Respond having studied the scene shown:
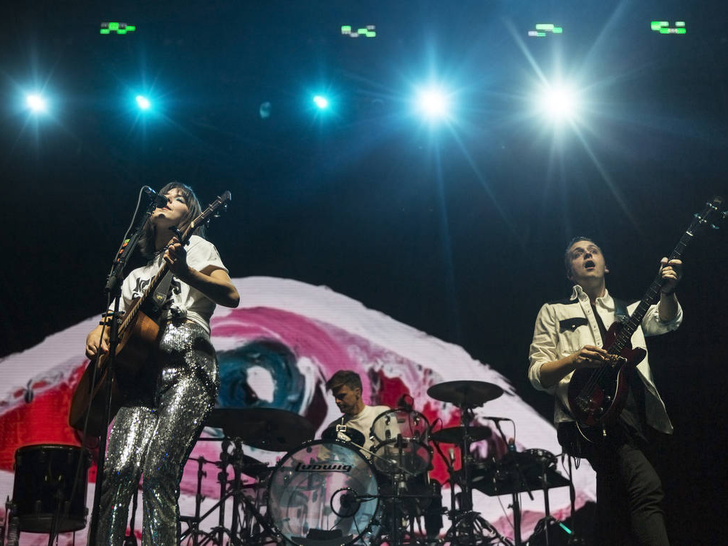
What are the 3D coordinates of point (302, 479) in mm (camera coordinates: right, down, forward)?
(-440, 1483, 4889)

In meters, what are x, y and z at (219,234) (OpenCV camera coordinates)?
(-1.44, -0.38, 6.78)

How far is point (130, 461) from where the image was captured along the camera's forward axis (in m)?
2.79

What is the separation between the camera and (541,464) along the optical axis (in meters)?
5.27

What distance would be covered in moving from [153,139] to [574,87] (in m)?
4.30

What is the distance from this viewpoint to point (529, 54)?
669 cm

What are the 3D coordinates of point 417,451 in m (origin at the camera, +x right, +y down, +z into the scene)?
(0.41, 1.37, 5.26)

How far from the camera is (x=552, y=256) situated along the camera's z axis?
662 cm

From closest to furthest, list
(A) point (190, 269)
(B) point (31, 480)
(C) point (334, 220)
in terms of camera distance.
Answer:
(A) point (190, 269) < (B) point (31, 480) < (C) point (334, 220)

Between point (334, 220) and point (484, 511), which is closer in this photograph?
point (484, 511)

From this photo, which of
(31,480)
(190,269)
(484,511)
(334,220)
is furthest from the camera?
(334,220)

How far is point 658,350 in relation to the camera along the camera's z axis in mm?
6098

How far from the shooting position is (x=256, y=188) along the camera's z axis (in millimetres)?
6954

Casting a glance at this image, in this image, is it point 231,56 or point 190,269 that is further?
point 231,56

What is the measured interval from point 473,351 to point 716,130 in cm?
322

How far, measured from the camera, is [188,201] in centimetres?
351

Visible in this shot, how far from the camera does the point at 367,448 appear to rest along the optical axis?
551cm

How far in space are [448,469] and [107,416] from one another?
12.1ft

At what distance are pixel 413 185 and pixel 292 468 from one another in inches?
128

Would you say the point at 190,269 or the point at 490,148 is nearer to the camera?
the point at 190,269

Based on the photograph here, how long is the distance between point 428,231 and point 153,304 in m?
4.12

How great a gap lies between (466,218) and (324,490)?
315 centimetres

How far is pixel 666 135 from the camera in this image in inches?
266
